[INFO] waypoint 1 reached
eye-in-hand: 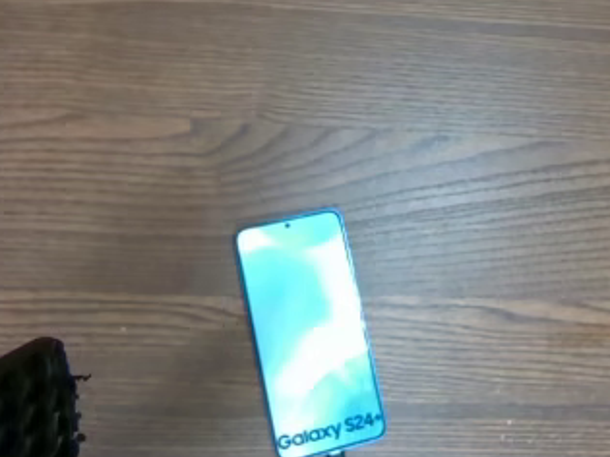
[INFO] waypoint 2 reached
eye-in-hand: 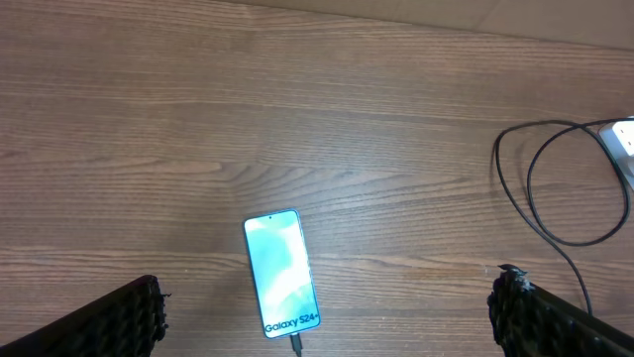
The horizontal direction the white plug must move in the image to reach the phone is left.
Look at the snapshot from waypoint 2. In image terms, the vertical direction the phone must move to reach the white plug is up.
